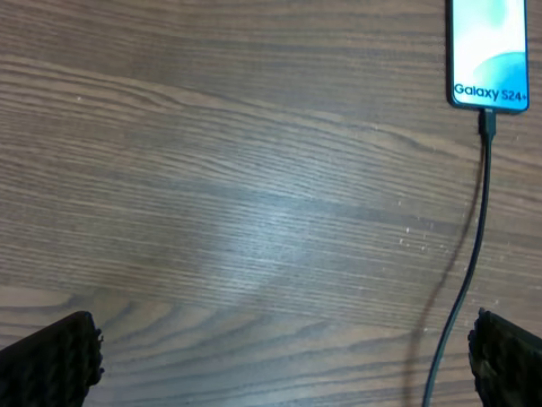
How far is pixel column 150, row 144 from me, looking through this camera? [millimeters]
274 mm.
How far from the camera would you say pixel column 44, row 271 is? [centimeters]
25.3 cm.
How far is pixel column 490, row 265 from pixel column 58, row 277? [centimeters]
33.7 cm.
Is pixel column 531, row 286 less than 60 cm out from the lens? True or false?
True.
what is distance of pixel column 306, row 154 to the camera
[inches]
11.5 in.
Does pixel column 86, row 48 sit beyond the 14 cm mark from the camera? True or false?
True.
